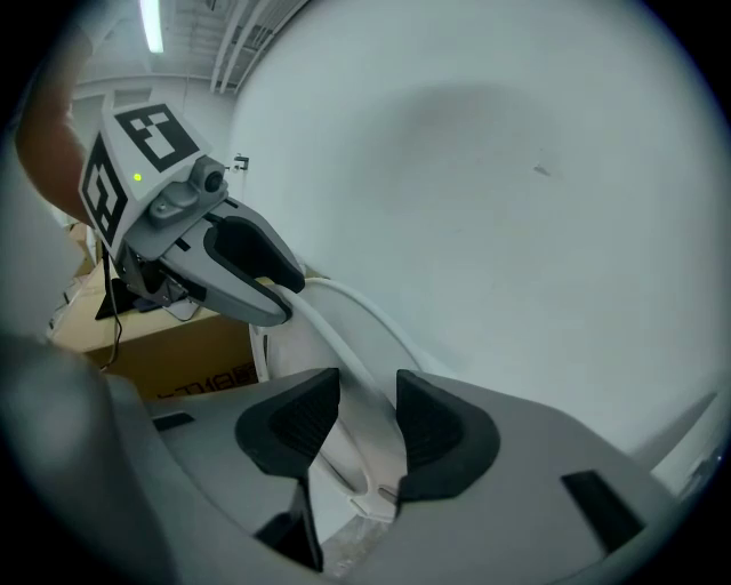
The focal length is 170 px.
- the surface at <426, 352> range from camera: 14.1 inches.
- the surface at <414, 175> → the surface at <426, 352> length: 14.7 inches.
- the surface at <353, 230> camera distance: 17.1 inches.
